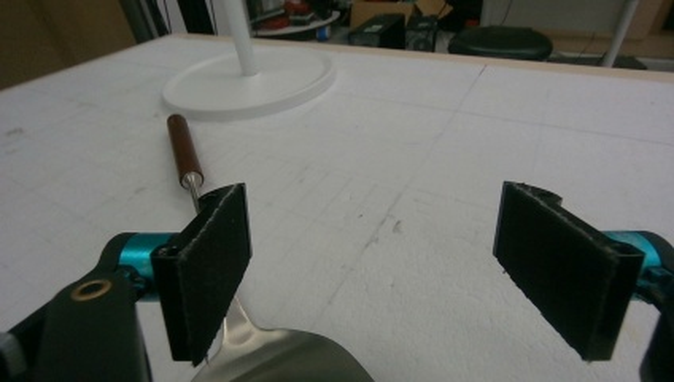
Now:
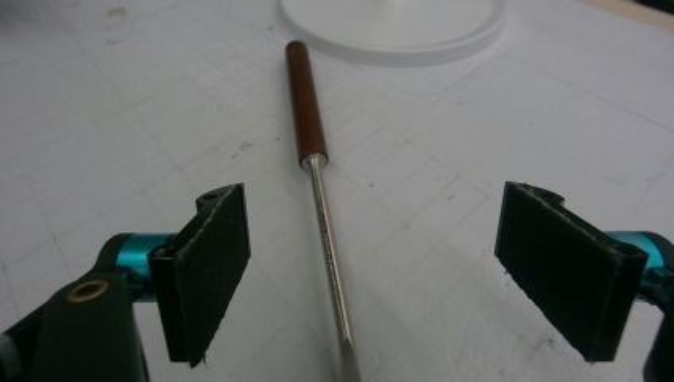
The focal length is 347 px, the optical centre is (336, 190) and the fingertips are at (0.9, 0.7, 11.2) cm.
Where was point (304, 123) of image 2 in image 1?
[182, 157]
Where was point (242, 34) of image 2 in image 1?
[132, 123]
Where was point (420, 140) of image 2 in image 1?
[278, 154]
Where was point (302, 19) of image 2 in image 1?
[182, 102]
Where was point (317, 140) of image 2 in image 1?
[192, 165]
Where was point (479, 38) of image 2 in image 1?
[317, 84]
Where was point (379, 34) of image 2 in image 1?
[243, 97]
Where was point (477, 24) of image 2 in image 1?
[315, 77]
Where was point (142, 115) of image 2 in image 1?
[44, 192]
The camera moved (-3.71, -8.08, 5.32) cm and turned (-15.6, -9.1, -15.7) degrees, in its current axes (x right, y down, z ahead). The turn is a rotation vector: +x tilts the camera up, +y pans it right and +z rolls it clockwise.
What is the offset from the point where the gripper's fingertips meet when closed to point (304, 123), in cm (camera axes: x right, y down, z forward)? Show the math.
In image 1: (182, 157)
Lens distortion: small
Corrected for the turn = (182, 157) rotated by (15.6, 9.1, 15.7) degrees = (262, 27)
Shift in y = 27 - 123 = -96 px
Pixels from centre = 27 - 190 = -163 px
Depth = (focal length · move down - pixels from centre · move ahead) / shift = (347 · (-8.08) - (-163) · 5.32) / (-96) = (-2803.76 - (-867.16)) / (-96) = -1936.6 / (-96) = 20.2 cm
Right of the camera = (x - centre x) · depth / focal length = (304 - 336) · 20.2 / 347 = -1.9 cm
Down from the camera = (y - centre y) · depth / focal length = (123 - 190) · 20.2 / 347 = -3.9 cm
From the fingertips = (right, down, depth) - fingertips = (-1.9, -3.9, 20.2) - (0.9, 0.7, 11.2) = (-2.8, -4.6, 9.0) cm
Between the fingers? no
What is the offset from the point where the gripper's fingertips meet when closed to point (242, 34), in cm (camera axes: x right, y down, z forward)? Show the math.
In image 1: (132, 123)
Lens distortion: small
Corrected for the turn = (132, 123) rotated by (15.6, 9.1, 15.7) degrees = (221, -22)
Shift in y = -22 - 34 = -56 px
Pixels from centre = -22 - 190 = -212 px
Depth = (focal length · move down - pixels from centre · move ahead) / shift = (347 · (-8.08) - (-212) · 5.32) / (-56) = (-2803.76 - (-1127.84)) / (-56) = -1675.92 / (-56) = 29.9 cm
Right of the camera ≈ -8.2 cm
Down from the camera ≈ -13.5 cm
From the fingertips = (right, down, depth) - fingertips = (-8.2, -13.5, 29.9) - (0.9, 0.7, 11.2) = (-9.1, -14.2, 18.7) cm
Between the fingers? no
